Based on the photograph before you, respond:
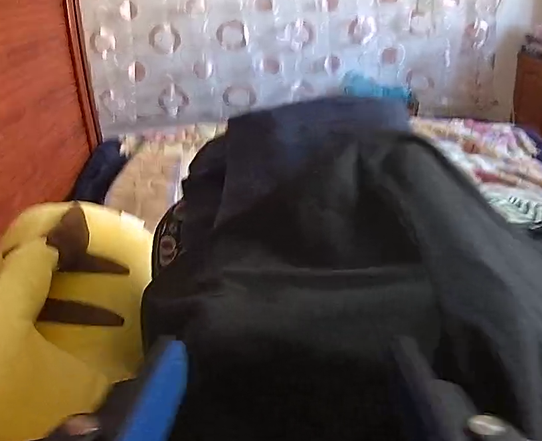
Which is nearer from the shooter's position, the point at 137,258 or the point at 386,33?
the point at 137,258

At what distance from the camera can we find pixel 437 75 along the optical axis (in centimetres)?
192.5

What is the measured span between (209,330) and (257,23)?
188.9cm

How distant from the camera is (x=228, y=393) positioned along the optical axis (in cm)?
14.9

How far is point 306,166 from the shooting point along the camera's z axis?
25.5 cm

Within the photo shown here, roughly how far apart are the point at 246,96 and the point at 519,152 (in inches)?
50.39

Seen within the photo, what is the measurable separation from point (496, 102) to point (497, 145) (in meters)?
1.055

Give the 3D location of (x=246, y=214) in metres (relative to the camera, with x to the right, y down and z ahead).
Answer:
(-0.014, -0.003, 0.233)

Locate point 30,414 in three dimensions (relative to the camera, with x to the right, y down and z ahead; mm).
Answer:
(-183, 141, 246)

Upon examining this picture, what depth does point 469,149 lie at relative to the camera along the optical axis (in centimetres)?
116.6

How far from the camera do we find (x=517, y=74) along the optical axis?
6.410 feet

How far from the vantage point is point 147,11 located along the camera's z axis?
1.700 m

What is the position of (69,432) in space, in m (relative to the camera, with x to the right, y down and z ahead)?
(-0.042, 0.042, 0.068)

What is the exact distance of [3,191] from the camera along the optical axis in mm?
609

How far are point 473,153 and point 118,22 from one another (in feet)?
5.362

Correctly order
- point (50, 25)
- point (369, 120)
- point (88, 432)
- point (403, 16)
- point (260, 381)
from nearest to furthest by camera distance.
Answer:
point (88, 432) < point (260, 381) < point (369, 120) < point (50, 25) < point (403, 16)

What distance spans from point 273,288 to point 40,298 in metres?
0.251

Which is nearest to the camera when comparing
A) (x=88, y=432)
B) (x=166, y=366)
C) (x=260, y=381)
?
(x=88, y=432)

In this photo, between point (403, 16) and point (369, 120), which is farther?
point (403, 16)

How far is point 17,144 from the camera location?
66.5 centimetres

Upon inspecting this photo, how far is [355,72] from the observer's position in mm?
1934

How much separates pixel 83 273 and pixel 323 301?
0.310 metres

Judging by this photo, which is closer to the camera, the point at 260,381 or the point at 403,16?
the point at 260,381
